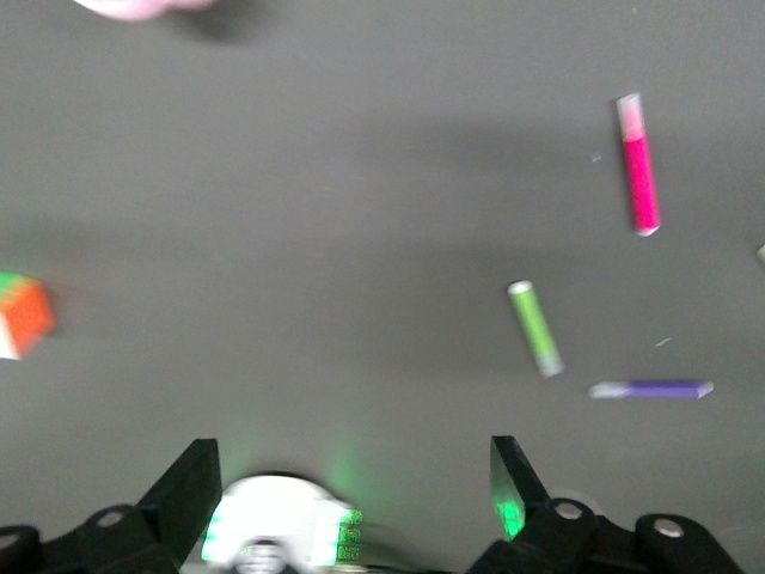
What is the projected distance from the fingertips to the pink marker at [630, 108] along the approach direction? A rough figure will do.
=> 0.24 m.
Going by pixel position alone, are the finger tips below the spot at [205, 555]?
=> No.
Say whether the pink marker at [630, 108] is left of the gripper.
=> No.
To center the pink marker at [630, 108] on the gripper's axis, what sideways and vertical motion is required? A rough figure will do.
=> Right 0.21 m and up 0.19 m.
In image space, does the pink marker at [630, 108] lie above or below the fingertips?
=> Above.
